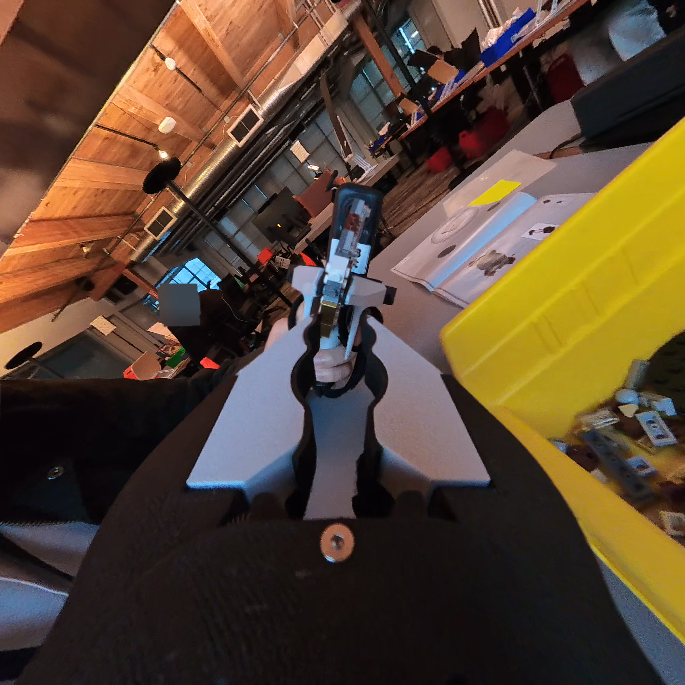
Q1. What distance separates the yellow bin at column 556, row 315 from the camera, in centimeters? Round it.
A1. 14 cm

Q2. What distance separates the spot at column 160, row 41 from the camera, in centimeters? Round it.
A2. 349 cm

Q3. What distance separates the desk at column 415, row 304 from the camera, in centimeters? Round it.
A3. 41 cm

